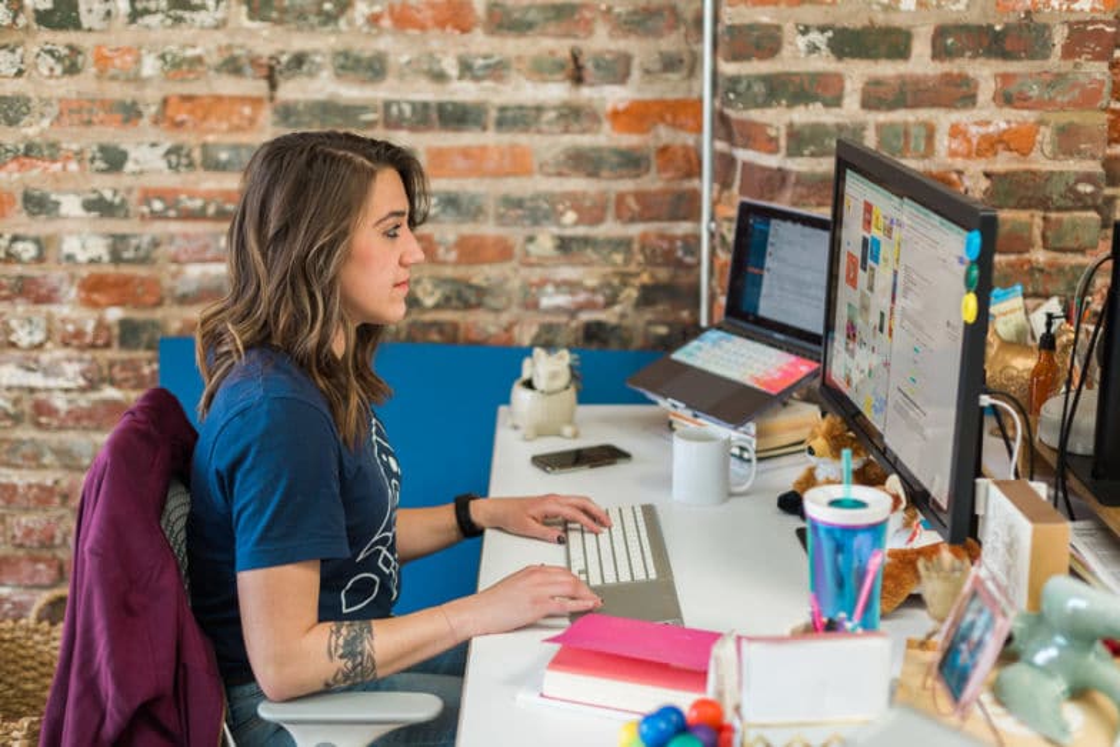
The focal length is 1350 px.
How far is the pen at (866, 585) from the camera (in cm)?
125.1
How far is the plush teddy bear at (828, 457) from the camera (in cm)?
185.8
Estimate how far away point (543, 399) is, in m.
2.217
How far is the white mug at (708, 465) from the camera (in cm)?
190.1
